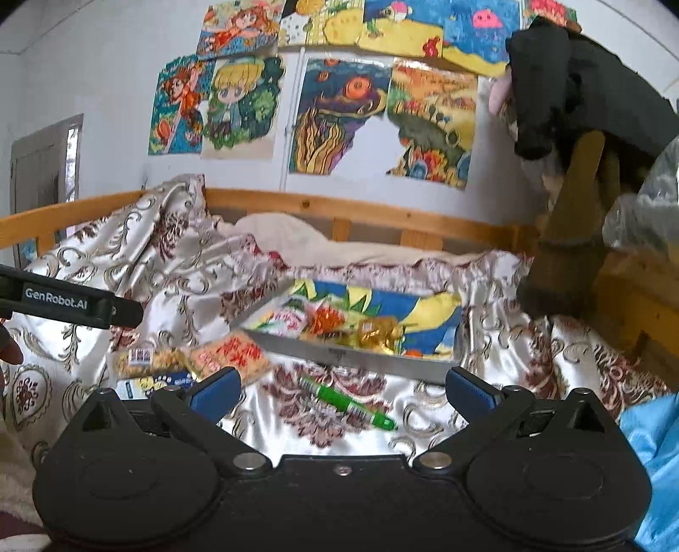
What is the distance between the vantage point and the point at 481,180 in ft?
2.707

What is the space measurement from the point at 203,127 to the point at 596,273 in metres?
1.125

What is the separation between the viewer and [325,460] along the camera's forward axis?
58mm

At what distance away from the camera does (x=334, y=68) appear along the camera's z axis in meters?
0.767

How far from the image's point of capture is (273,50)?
759 mm

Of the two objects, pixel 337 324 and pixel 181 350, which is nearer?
pixel 181 350

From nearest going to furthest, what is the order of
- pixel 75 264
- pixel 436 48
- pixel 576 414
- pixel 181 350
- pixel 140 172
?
1. pixel 576 414
2. pixel 181 350
3. pixel 75 264
4. pixel 436 48
5. pixel 140 172

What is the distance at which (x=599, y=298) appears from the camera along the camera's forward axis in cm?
44.7

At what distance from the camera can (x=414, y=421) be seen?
0.351 m

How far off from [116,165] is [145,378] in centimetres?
108.3

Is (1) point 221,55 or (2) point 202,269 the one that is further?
(1) point 221,55

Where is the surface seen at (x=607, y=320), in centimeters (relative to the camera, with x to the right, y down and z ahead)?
(46.8, 4.9, 41.6)

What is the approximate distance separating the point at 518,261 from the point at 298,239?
1.822 ft

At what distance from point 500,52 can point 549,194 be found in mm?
524

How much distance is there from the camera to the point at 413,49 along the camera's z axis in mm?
710

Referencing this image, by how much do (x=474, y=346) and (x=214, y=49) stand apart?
115.1 cm

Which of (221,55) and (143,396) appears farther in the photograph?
(221,55)

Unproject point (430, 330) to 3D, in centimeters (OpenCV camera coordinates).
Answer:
(15.5, 6.7, 54.8)

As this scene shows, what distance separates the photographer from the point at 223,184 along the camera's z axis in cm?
91.9

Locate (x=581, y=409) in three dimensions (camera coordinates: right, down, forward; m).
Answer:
(0.069, 0.033, 0.068)

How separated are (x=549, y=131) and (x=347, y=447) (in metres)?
0.601

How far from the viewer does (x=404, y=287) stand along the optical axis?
2.340 ft

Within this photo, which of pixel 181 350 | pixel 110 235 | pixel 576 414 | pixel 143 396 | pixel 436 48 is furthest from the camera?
pixel 436 48
